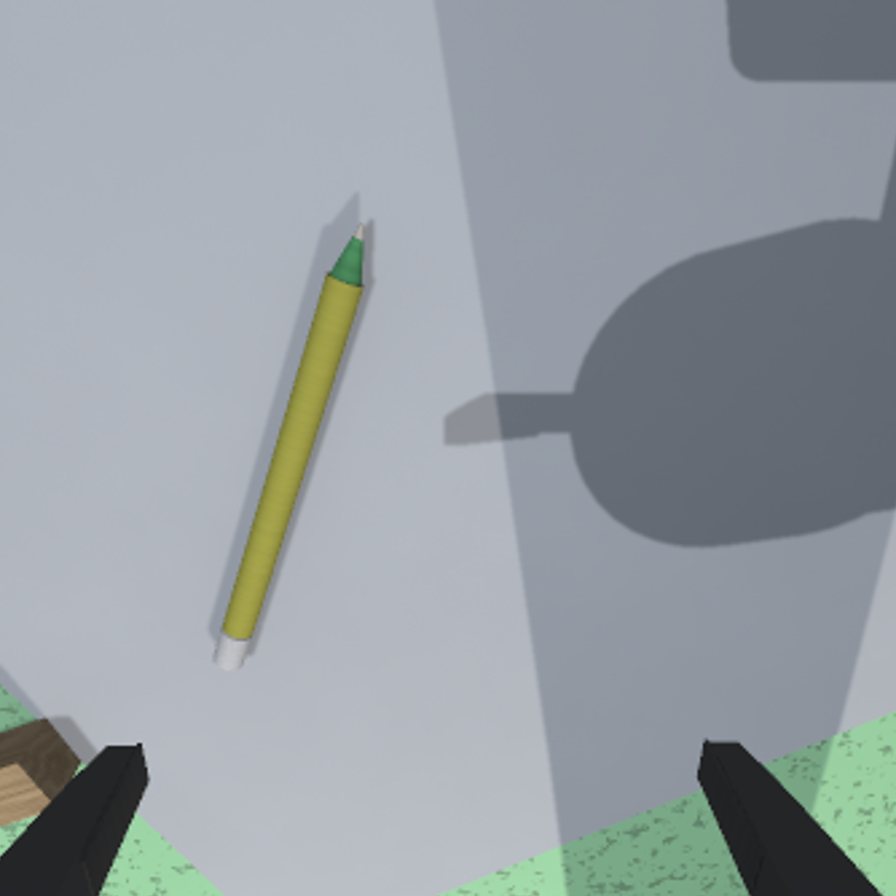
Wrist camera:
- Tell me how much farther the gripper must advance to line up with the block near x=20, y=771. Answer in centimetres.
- 9.7 centimetres
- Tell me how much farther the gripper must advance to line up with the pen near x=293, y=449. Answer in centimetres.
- 10.9 centimetres
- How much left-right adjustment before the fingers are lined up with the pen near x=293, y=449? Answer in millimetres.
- left: 35 millimetres
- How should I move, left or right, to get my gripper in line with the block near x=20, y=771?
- left
